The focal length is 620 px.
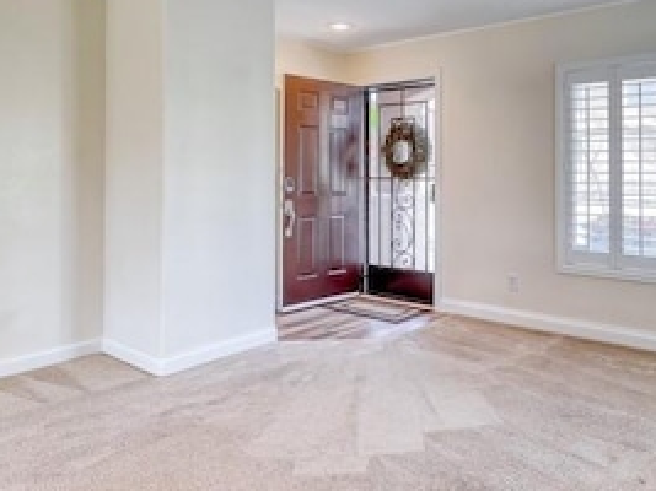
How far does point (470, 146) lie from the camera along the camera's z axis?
206 inches

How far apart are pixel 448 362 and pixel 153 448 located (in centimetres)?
198

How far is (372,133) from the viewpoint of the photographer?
20.7 feet

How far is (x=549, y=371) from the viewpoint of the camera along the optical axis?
3921 millimetres

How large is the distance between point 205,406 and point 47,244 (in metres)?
1.62

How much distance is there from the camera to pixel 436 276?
222 inches

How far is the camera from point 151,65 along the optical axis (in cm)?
397

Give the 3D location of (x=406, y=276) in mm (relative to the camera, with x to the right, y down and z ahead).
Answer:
(818, 279, 6150)

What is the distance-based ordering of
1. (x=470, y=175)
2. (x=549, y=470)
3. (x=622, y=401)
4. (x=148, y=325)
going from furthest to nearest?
1. (x=470, y=175)
2. (x=148, y=325)
3. (x=622, y=401)
4. (x=549, y=470)

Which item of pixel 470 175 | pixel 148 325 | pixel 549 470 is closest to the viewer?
pixel 549 470

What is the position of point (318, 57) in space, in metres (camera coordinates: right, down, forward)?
(-0.06, -1.85, 5.95)

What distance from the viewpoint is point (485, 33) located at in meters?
5.02

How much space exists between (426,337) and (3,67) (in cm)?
338

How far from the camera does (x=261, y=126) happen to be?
4.52 metres

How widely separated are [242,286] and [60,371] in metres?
1.23

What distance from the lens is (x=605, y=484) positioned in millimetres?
2538

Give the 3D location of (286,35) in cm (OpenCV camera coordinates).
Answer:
(-34, -191, 551)

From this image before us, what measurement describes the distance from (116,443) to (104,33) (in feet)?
9.06

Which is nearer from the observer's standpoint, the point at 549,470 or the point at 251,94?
the point at 549,470

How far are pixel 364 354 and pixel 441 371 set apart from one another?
61 cm

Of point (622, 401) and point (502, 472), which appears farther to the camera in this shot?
point (622, 401)

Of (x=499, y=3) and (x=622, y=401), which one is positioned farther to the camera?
(x=499, y=3)

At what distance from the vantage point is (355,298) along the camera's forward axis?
20.7ft
